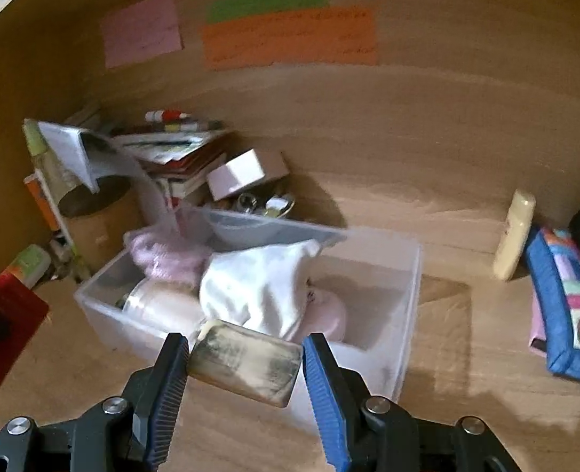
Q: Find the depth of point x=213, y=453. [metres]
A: 0.192 m
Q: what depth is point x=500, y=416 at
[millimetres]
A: 195 mm
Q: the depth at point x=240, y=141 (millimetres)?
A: 410 mm
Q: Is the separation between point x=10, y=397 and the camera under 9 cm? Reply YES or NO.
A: NO
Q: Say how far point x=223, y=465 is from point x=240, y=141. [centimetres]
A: 36.1 cm
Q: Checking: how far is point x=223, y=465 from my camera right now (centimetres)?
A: 18.4 cm
